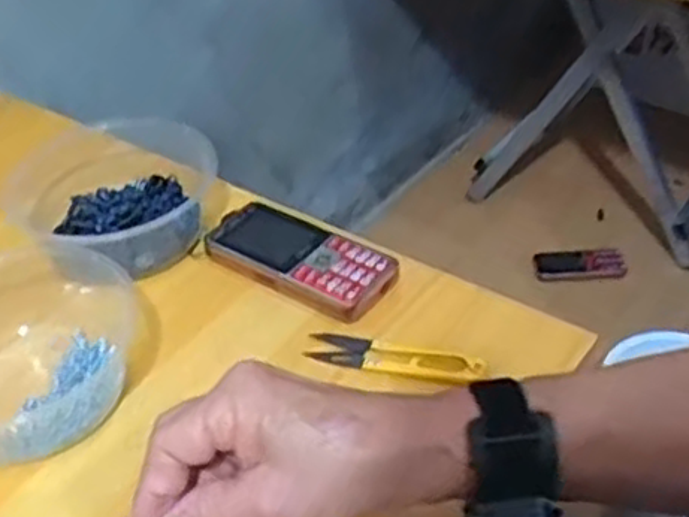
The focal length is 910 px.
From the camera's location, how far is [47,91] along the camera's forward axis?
2.892 ft

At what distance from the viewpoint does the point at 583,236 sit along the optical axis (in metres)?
1.45

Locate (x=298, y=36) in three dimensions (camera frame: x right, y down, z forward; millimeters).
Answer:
(-60, -287, 1175)

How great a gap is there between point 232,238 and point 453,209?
0.93 meters

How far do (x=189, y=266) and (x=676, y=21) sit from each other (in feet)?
3.54

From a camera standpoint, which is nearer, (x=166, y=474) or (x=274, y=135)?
(x=166, y=474)

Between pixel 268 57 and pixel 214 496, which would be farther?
pixel 268 57

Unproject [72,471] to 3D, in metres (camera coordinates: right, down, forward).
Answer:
(-0.149, 0.117, 0.496)

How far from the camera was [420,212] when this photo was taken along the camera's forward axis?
4.837 ft

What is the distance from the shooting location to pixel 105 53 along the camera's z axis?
921 millimetres

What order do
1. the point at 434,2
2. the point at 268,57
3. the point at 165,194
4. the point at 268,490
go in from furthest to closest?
the point at 434,2, the point at 268,57, the point at 165,194, the point at 268,490

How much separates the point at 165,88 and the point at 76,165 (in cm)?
31.6

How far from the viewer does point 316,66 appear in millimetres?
1234

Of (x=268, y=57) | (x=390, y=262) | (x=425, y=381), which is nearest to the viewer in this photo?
(x=425, y=381)

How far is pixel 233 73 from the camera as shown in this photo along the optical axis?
1.11 metres

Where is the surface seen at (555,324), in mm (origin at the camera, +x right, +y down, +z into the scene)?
(130, 41, 565)

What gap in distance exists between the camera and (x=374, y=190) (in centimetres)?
143.4

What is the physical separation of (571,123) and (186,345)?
4.073ft

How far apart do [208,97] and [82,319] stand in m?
0.57

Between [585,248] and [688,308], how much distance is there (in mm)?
181

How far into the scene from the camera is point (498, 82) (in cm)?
158.3

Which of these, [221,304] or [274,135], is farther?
[274,135]

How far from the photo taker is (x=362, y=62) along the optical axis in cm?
133.1
